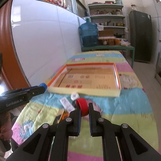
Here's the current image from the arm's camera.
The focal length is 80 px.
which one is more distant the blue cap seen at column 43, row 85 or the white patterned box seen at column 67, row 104 the white patterned box
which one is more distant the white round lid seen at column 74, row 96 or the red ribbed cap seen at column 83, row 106 the white round lid
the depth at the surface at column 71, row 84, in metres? approx. 0.343m
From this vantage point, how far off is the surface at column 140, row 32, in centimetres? approx. 119.6cm
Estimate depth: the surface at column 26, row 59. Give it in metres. approx. 0.299m
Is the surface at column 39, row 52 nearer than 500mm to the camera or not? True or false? true
